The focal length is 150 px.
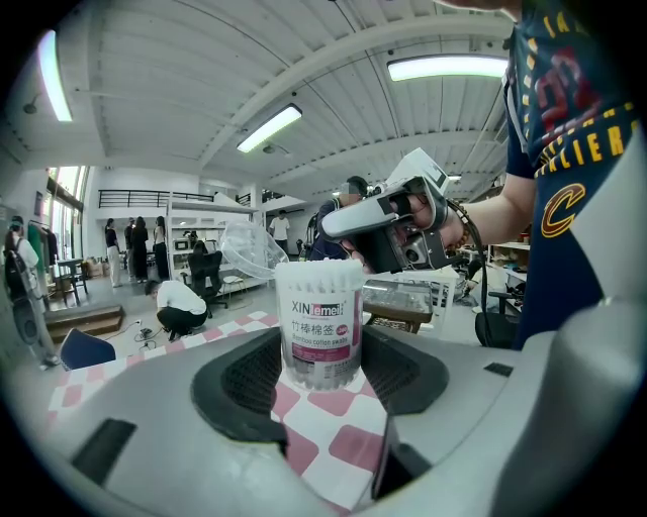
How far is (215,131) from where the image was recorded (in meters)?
1.70

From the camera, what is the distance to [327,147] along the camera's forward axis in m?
2.65

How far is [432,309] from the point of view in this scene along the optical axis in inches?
32.11

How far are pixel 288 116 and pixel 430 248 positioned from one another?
2.04 m

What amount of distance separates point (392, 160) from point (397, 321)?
3.43 metres

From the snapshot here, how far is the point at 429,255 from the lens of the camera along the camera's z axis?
0.509 feet

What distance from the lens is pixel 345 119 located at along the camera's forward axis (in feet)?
6.03

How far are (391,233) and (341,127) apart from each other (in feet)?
9.08

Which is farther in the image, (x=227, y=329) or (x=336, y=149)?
(x=336, y=149)

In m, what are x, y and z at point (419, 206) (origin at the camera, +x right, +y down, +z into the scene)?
(0.113, -0.058, 0.156)

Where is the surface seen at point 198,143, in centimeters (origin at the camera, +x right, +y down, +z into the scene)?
(-213.6, -195.7, 185.2)

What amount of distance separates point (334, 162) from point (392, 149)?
4.043 feet

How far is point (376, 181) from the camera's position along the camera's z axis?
4.33 meters

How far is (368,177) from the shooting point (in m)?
4.06

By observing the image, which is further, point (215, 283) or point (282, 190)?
point (282, 190)

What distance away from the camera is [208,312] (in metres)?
1.93

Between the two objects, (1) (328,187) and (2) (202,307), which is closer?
(2) (202,307)
